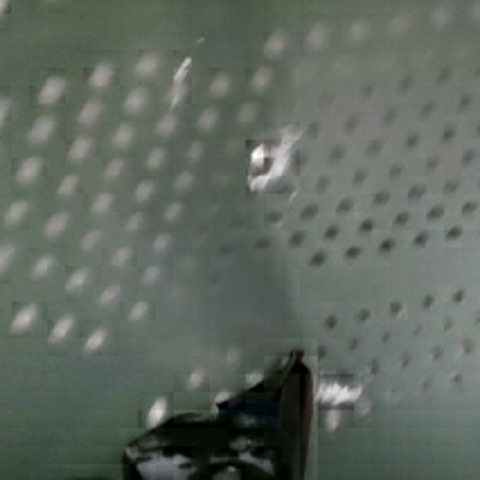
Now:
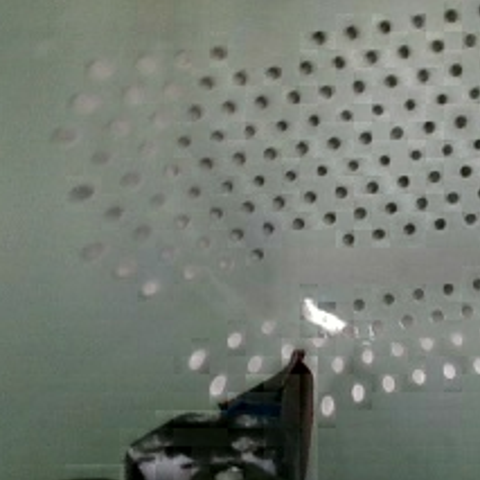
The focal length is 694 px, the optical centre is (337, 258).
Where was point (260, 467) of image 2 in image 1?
on the gripper
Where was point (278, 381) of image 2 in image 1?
on the gripper
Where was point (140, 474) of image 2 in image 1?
on the gripper
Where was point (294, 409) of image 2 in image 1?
on the gripper
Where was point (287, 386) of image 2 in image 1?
on the gripper
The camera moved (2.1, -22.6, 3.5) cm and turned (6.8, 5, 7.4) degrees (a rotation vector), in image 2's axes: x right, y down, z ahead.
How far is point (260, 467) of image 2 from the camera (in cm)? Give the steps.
Same point in image 1: it moves with the camera, so can't triangulate
Estimated depth: about 10.6 cm
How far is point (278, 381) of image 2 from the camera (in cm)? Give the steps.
Same point in image 1: it moves with the camera, so can't triangulate
Estimated depth: about 14.2 cm
